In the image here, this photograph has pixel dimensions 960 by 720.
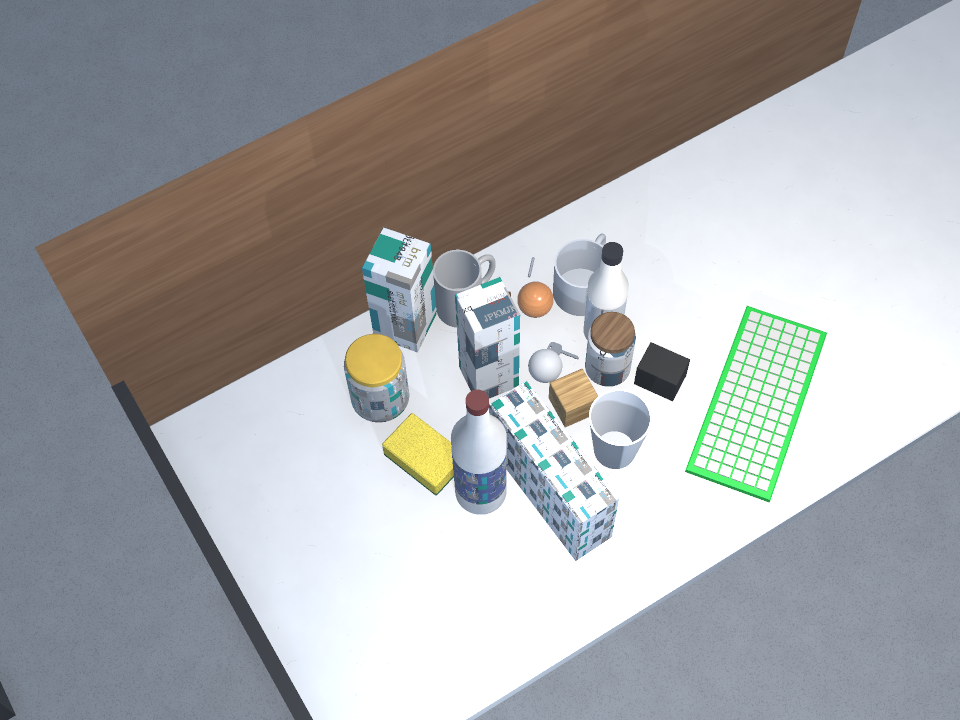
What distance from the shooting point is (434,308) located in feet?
7.056

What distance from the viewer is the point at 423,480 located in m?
2.017

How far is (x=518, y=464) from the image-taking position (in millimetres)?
1971

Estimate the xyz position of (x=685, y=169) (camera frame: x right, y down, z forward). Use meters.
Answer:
(0.343, -0.318, 2.301)

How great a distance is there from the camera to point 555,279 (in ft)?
6.999

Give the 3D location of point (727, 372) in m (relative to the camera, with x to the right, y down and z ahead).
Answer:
(0.378, 0.019, 2.105)

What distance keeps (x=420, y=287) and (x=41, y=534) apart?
1.254 meters

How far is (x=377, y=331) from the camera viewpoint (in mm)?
2137

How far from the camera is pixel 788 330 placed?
2.134 meters

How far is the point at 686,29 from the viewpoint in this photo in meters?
2.587

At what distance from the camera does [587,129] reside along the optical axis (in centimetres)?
267.4

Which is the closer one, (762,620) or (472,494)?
(472,494)

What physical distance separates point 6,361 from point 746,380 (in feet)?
5.692

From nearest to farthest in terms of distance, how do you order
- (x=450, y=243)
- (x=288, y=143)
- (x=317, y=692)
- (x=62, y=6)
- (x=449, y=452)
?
1. (x=317, y=692)
2. (x=449, y=452)
3. (x=288, y=143)
4. (x=450, y=243)
5. (x=62, y=6)

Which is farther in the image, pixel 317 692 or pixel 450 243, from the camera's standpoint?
pixel 450 243

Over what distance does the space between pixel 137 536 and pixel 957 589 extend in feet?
5.476

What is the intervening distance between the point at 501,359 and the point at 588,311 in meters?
0.166
